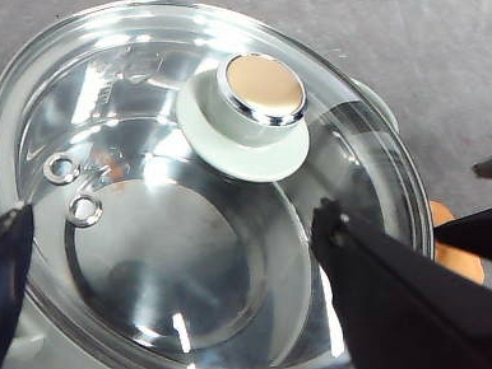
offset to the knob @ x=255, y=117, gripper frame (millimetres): right by 36 / down by 24 / forward by 123
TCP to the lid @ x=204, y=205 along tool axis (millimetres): 246
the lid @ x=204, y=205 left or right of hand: right
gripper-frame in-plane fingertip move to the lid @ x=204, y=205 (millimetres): right by 21 / down by 141
